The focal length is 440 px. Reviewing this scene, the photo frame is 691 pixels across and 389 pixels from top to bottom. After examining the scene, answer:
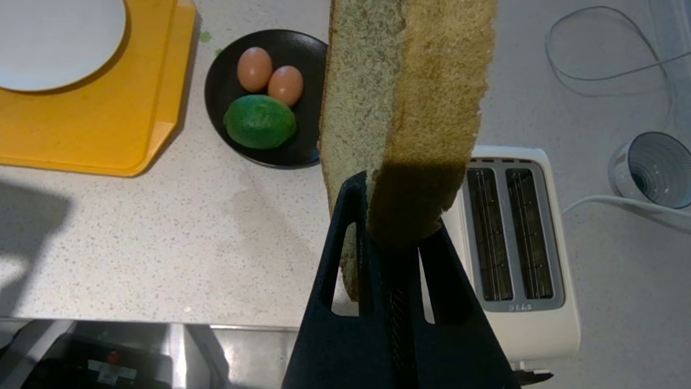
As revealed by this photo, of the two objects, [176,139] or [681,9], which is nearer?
[176,139]

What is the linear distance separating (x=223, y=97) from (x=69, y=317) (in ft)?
1.031

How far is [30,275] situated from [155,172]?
0.174 metres

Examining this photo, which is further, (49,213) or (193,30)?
(193,30)

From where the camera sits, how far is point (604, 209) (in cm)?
64.6

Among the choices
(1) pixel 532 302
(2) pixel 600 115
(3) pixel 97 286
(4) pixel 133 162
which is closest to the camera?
(1) pixel 532 302

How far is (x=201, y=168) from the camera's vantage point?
54.6 cm

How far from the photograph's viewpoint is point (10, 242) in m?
0.476

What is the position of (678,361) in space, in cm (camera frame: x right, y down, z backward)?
(45.8, 23.0, -59.2)

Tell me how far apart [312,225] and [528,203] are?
25.4cm

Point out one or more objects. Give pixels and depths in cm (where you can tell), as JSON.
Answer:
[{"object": "tabletop", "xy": [176, 236], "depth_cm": 51.4}, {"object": "bread", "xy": [406, 87]}, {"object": "white toaster", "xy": [517, 249], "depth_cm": 41.9}]

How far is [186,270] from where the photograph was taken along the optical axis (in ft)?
1.654

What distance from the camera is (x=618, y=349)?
0.581 meters

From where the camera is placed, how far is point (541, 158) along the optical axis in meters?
0.453

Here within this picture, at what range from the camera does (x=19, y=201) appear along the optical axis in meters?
0.491

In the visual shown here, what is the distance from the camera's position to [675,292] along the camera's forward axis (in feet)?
2.048

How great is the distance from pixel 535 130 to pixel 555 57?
148mm

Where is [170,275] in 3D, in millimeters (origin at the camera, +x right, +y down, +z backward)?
(-203, 94, -499)
